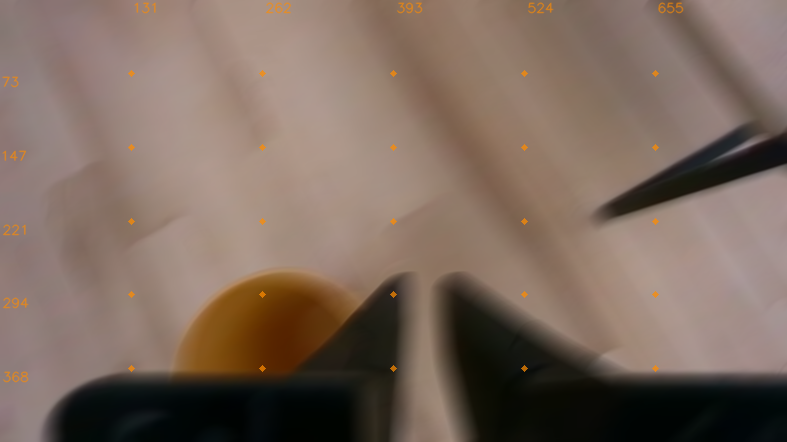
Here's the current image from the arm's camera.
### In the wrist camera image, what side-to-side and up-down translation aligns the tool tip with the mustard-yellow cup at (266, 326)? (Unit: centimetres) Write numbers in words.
Eight centimetres left, eight centimetres down.

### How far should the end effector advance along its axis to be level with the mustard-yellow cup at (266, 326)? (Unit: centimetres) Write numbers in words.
Ten centimetres.

